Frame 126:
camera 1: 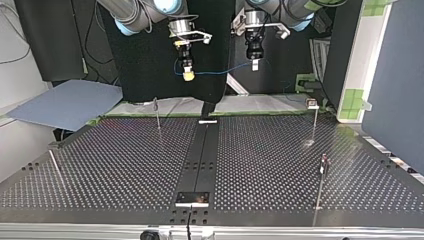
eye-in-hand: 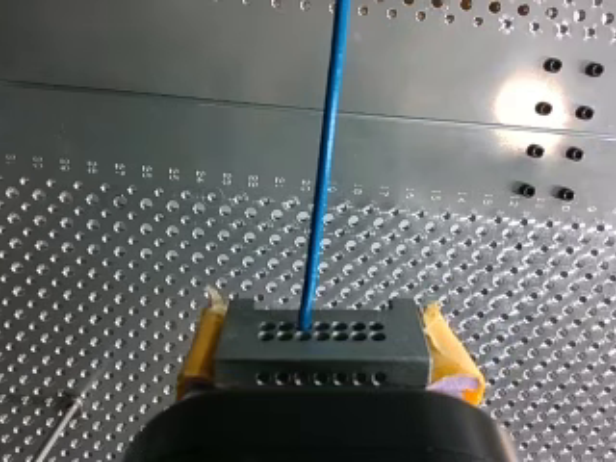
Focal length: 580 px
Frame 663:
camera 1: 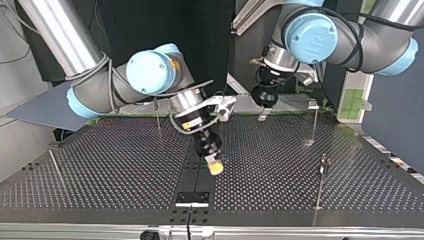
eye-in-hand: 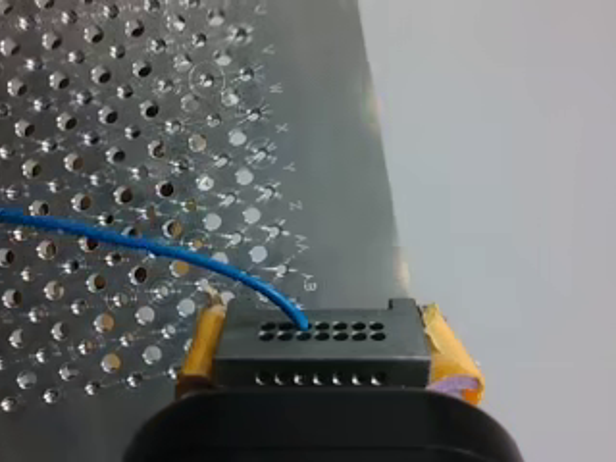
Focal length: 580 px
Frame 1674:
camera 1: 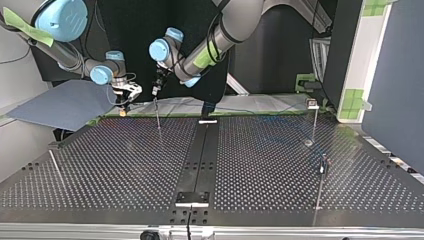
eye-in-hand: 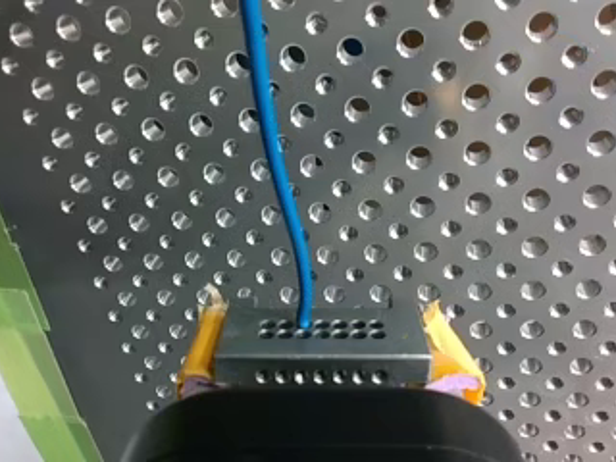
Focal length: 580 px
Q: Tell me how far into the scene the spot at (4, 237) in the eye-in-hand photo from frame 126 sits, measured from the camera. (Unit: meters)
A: The camera is 0.452 meters from the spot at (4, 237) in the eye-in-hand photo from frame 126.
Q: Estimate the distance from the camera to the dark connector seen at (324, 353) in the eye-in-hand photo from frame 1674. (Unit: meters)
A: That's 0.110 meters.
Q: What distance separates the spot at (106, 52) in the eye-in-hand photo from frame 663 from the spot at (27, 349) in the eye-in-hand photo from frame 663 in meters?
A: Estimated: 0.149 meters.
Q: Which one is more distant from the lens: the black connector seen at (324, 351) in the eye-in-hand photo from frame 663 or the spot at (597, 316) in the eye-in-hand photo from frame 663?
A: the spot at (597, 316) in the eye-in-hand photo from frame 663
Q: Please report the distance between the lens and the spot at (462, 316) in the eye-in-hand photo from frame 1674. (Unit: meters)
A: It's 0.243 meters away.
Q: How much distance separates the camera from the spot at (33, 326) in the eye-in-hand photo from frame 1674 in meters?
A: The depth is 0.296 meters.
